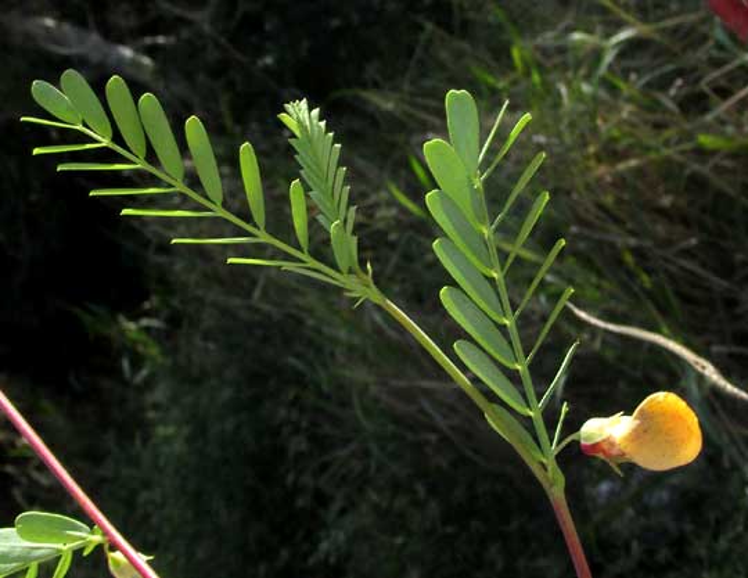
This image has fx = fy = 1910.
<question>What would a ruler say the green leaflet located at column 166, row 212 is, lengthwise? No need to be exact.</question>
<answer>11 mm</answer>
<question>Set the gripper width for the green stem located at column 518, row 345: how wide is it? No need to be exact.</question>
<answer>1 mm</answer>
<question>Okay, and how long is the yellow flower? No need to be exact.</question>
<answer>12 mm</answer>
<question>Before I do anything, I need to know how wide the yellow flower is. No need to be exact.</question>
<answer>7 mm</answer>
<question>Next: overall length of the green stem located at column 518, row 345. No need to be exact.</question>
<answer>32 mm</answer>
